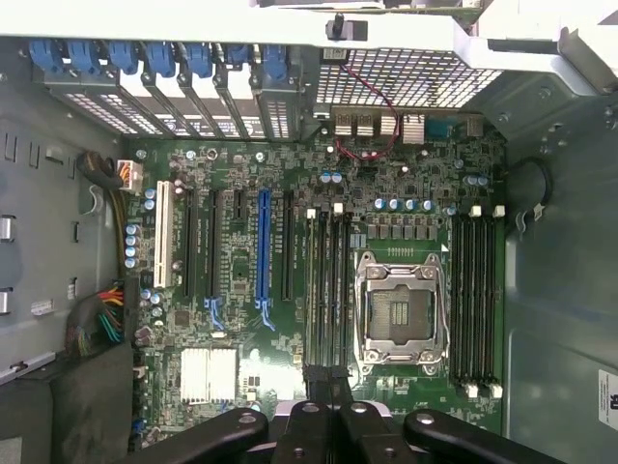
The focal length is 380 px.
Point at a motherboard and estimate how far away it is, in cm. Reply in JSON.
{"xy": [282, 258], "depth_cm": 31.5}
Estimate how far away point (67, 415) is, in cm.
21.0
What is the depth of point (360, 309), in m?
0.319
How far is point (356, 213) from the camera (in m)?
0.323
